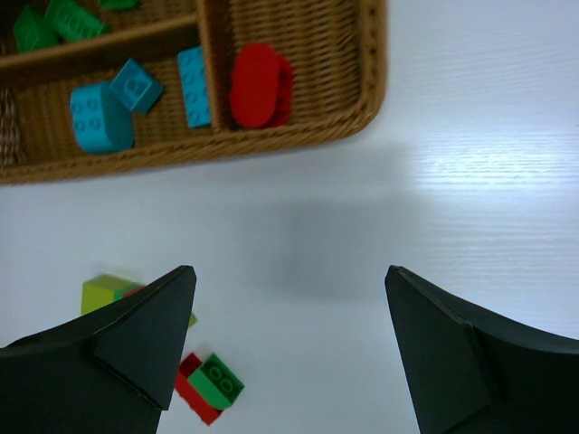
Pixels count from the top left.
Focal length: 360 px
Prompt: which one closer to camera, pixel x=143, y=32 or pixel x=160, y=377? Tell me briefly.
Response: Pixel x=160, y=377, I think.

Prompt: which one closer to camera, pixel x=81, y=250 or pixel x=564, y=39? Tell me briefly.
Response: Pixel x=564, y=39, I think.

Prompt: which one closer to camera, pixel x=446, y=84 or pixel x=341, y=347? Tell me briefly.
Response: Pixel x=446, y=84, I think.

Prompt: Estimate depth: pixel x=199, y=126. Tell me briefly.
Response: 30.9 cm or so.

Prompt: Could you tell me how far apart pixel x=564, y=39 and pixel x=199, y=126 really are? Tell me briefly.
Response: About 28.5 cm.

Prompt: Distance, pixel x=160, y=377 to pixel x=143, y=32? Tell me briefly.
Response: It's about 26.4 cm.

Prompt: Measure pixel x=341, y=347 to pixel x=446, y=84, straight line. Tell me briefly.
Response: It comes to 24.0 cm.

